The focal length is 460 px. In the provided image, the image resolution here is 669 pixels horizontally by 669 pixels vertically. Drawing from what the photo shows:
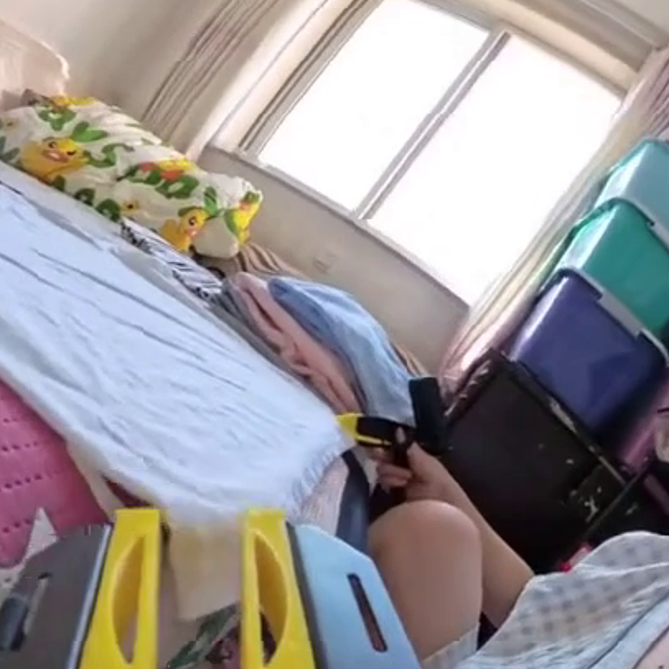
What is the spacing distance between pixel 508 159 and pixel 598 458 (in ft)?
5.720

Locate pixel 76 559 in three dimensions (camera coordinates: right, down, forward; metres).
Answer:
(-0.053, 0.045, 0.078)

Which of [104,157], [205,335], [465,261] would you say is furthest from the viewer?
[465,261]

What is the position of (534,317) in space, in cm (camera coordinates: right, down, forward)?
(72.8, -9.9, 170.0)

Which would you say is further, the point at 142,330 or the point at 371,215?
the point at 371,215

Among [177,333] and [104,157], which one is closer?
[177,333]

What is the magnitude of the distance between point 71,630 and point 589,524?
1.536 m

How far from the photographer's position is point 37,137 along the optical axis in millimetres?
1538

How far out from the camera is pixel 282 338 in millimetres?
910

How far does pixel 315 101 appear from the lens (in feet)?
9.177

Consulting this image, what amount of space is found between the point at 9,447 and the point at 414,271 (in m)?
2.232

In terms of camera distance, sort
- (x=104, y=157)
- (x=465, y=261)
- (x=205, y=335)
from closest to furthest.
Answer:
(x=205, y=335), (x=104, y=157), (x=465, y=261)

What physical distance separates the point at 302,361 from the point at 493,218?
189.7 centimetres

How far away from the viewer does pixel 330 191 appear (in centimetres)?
265.4

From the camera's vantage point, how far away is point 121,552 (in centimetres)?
8.5

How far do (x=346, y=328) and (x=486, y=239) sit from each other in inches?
67.89

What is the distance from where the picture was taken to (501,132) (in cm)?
253.3

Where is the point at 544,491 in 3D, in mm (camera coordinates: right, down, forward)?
(666, 425, 1343)

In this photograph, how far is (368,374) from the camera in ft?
2.994

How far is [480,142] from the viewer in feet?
8.341

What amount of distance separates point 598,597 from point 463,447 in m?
1.014

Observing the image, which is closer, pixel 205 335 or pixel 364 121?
pixel 205 335

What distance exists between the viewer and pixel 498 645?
1.451 feet
